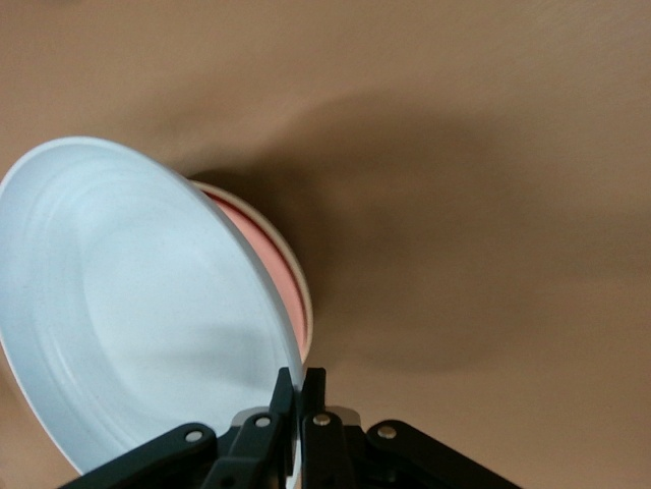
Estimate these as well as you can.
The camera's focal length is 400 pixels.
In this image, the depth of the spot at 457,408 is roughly 0.294 meters.
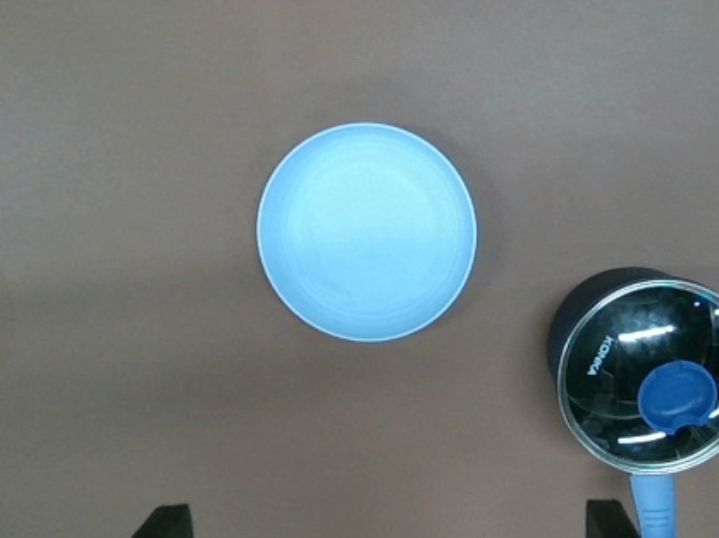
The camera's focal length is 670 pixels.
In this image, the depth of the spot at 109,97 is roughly 0.636 meters.
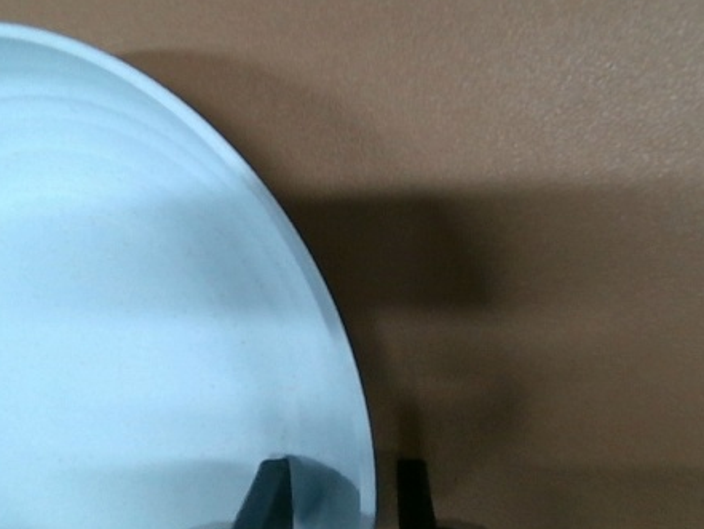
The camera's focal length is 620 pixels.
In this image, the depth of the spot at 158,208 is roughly 0.158 meters.
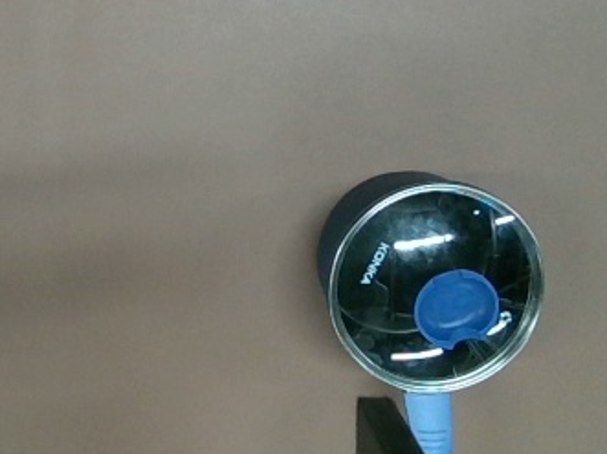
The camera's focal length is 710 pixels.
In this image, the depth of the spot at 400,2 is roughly 0.619 meters.
